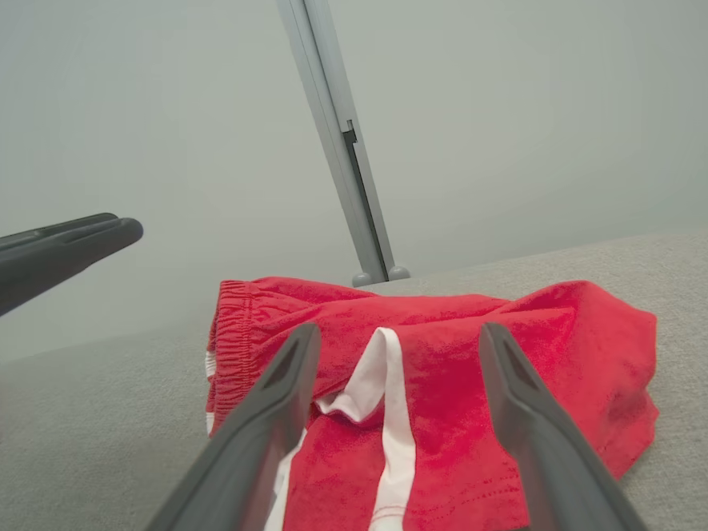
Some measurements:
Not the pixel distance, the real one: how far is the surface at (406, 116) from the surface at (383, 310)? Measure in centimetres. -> About 48.1 cm
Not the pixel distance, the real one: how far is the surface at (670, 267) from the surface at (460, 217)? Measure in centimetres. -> About 40.3 cm
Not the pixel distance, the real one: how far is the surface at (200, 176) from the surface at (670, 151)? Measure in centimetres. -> About 75.9 cm
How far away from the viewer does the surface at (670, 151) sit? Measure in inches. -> About 22.6 in
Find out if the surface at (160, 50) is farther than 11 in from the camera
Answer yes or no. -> Yes
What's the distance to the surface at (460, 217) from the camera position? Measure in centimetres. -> About 67.3 cm
